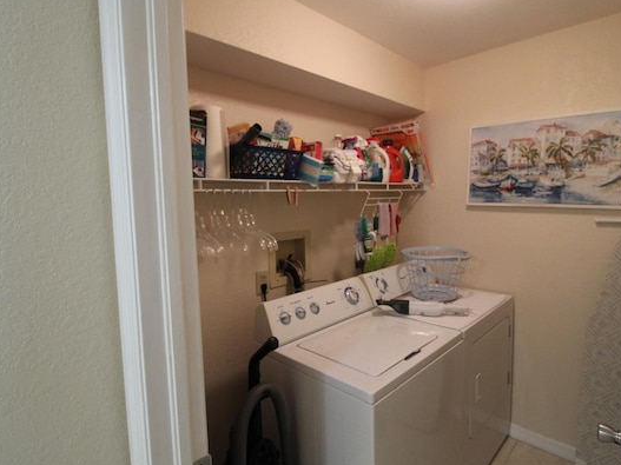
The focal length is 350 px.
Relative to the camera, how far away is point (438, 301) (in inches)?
74.4

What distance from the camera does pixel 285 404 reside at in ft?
4.15

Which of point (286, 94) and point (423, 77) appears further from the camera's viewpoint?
point (423, 77)

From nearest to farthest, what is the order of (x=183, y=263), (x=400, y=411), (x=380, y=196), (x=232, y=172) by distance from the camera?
(x=183, y=263) → (x=400, y=411) → (x=232, y=172) → (x=380, y=196)

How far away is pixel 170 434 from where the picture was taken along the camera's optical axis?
673 mm

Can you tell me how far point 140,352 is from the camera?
2.08ft

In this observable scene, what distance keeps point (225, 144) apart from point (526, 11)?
5.01ft

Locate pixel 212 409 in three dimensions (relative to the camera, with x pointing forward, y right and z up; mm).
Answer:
(1620, -440, -805)

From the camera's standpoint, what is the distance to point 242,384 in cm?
172

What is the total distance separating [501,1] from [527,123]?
2.21 feet

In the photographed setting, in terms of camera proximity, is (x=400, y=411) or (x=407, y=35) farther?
(x=407, y=35)

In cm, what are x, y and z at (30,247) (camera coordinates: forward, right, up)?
(57, -43, -2)

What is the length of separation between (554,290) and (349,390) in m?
1.50

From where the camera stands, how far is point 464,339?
1534 millimetres

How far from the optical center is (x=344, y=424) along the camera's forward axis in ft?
3.78

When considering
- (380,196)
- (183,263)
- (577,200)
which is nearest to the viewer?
(183,263)

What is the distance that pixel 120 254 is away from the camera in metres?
0.63

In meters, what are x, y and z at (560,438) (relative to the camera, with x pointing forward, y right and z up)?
(1.95, 1.46, -1.20)

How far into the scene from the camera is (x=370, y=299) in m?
1.86

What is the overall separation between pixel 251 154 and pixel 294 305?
2.19 ft

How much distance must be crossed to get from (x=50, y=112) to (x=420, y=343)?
1.35m

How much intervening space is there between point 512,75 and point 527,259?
1.07 m

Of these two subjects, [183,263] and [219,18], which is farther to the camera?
[219,18]
